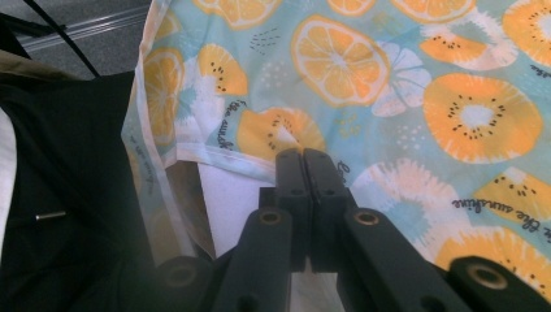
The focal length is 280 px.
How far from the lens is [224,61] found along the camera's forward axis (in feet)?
0.407

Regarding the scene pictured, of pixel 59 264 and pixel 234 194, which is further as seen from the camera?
pixel 59 264

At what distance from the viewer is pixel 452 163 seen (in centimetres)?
11.3

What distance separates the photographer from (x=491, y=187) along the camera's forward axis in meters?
0.108

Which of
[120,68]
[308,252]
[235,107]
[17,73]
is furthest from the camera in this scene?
[120,68]

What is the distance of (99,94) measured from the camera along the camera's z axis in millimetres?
241

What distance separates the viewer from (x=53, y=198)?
0.197m

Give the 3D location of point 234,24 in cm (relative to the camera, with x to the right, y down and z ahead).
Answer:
(-1.9, -6.3, 13.4)

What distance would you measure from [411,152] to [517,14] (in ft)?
0.353

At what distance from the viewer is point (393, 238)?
2.43 inches

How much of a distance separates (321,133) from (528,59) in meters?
0.115

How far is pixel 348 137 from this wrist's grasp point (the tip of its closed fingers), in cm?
2.8

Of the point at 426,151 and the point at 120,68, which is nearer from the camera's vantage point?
the point at 426,151

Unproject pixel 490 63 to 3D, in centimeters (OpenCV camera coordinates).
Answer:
(10.5, -4.5, 13.6)

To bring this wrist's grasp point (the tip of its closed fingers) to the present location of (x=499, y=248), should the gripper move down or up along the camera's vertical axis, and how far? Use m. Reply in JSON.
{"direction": "down", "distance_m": 0.027}

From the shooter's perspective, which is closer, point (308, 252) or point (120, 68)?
point (308, 252)

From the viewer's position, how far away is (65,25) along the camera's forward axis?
112.8cm

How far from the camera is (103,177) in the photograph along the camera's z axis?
0.696ft

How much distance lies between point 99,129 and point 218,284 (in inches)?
8.38

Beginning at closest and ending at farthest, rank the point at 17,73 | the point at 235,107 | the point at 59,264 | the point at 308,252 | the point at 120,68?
the point at 308,252, the point at 235,107, the point at 59,264, the point at 17,73, the point at 120,68

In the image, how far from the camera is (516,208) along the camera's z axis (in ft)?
0.342

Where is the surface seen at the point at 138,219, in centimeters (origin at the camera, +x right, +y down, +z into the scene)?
(-10.2, 4.8, 21.1)

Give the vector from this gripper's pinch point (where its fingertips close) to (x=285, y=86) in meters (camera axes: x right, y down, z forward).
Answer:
(-0.005, -0.035, 0.003)

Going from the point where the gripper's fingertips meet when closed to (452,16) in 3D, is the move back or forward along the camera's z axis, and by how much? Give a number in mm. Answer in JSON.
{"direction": "forward", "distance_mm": 39}

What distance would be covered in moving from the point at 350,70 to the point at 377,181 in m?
0.055

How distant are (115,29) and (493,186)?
4.360 ft

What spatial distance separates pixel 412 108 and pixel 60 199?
0.760 feet
